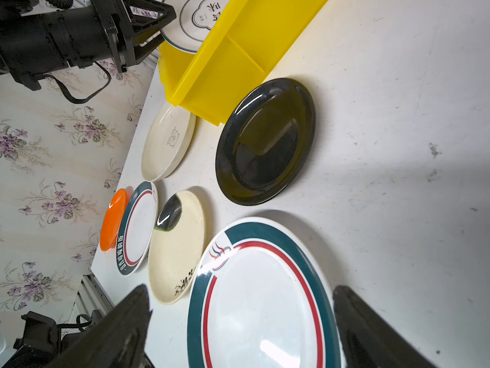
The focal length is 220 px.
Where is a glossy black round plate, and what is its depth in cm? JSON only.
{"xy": [266, 138], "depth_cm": 27.1}
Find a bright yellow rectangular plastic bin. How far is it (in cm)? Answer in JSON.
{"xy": [271, 8], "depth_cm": 25.3}
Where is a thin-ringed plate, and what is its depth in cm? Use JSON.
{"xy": [134, 232], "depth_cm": 47.5}
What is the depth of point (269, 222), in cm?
21.4
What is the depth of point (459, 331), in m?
0.123
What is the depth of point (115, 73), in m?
0.756
